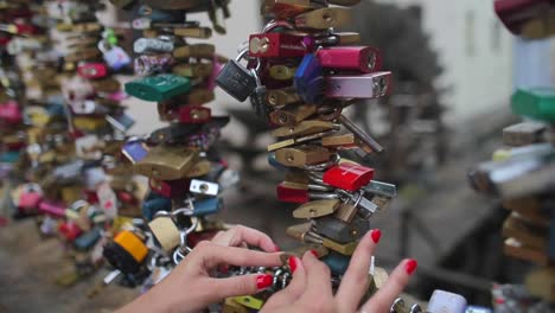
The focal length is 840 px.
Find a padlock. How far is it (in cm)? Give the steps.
Location: (305, 128)
Edge pixels: (272, 133), (337, 125)
Size in pixels = sqrt((337 - 272)^2 + (133 - 125)^2) = 65 px
Real size: about 5.0 cm
Distance from the camera = focal length * real size / size in pixels = 840 * 5.0 / 65 = 64.6 cm
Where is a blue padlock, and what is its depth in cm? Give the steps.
Location: (310, 80)
Edge pixels: (307, 55), (311, 102)
Size in pixels = sqrt((311 - 307)^2 + (102 - 55)^2) = 47 px
Real size: about 3.5 cm
Distance from the camera = focal length * real size / size in pixels = 840 * 3.5 / 47 = 62.6 cm
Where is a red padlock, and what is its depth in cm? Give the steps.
Location: (350, 58)
Edge pixels: (317, 56), (381, 61)
Size in pixels = sqrt((381 - 317)^2 + (61 - 56)^2) = 64 px
Real size: about 4.7 cm
Distance from the camera = focal length * real size / size in pixels = 840 * 4.7 / 64 = 61.7 cm
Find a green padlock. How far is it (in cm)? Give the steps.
Location: (158, 87)
Edge pixels: (126, 90), (190, 84)
Size in pixels = sqrt((190 - 126)^2 + (90 - 84)^2) = 64 px
Real size: about 5.5 cm
Distance from the camera = focal length * real size / size in pixels = 840 * 5.5 / 64 = 72.2 cm
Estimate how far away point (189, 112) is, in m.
0.738
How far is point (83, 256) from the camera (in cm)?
95.2
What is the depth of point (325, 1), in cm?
64.2
